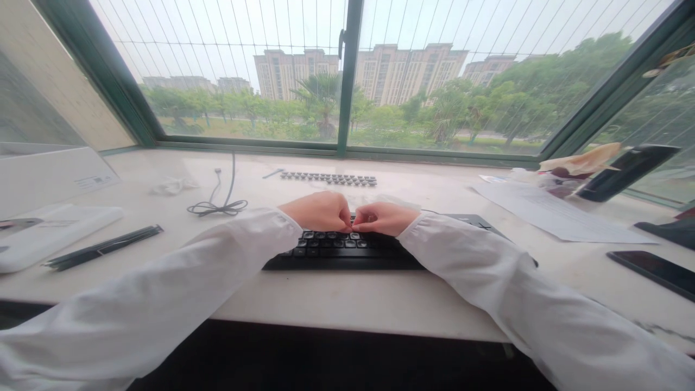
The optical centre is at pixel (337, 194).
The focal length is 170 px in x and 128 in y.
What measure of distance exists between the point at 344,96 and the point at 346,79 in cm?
6.4

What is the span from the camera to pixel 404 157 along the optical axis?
806mm

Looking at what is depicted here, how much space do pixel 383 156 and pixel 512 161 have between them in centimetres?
58.0

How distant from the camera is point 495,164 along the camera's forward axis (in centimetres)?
77.7

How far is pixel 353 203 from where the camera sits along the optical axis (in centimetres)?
41.4

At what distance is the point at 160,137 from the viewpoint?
81.2 cm

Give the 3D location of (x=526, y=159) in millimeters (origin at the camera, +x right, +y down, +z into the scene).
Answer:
(863, -215, 768)

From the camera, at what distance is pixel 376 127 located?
5.79 m

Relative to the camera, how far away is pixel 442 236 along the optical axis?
0.660 feet

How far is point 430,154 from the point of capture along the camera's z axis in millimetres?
797

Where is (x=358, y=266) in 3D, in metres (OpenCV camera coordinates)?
(0.029, 0.136, 0.240)

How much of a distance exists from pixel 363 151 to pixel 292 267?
2.315ft

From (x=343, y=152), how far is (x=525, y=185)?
2.215 ft

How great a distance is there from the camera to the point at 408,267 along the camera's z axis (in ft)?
0.79

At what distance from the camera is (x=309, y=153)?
2.615 feet

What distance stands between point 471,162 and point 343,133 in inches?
24.61

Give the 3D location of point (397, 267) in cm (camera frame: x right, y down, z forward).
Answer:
(8.4, 13.8, 24.0)
